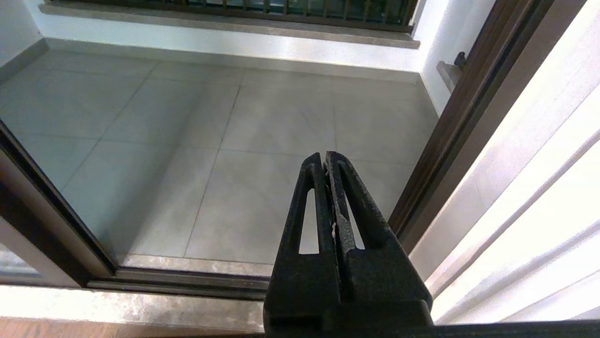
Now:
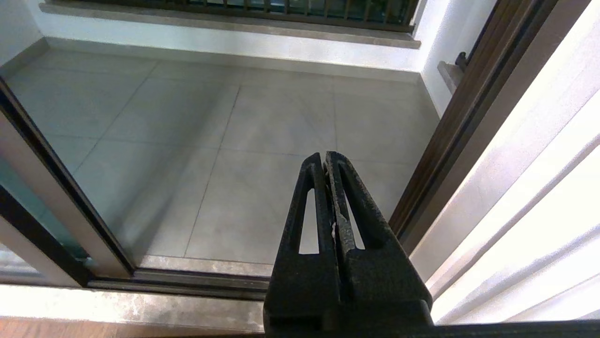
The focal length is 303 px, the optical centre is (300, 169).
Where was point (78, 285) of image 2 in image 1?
[77, 286]
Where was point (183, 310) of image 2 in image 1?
[182, 310]
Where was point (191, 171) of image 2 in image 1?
[191, 171]
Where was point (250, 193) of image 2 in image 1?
[249, 193]
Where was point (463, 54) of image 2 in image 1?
[462, 54]
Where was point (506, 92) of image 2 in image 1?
[504, 90]
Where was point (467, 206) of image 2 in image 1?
[466, 204]
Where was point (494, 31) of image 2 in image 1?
[492, 30]
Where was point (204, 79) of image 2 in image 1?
[203, 79]
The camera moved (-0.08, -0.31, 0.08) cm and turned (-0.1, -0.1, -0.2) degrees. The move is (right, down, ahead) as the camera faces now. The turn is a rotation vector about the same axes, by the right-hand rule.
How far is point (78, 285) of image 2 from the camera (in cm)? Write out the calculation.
Same point in image 1: (77, 286)
Lens distortion: small
With the camera's turn undone = (77, 286) rotated by (0.1, 0.1, 0.2) degrees = (78, 284)
Shift in y = 284 - 285 = -1 px, too small to triangulate
Depth by eye ~ 103.4 cm
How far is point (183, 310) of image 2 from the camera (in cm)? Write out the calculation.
Same point in image 1: (182, 310)
Lens distortion: small
With the camera's turn undone = (182, 310) rotated by (0.1, 0.1, 0.2) degrees = (182, 309)
Shift in x = 182 - 183 = -1 px, too small to triangulate
Depth by eye ~ 99.6 cm
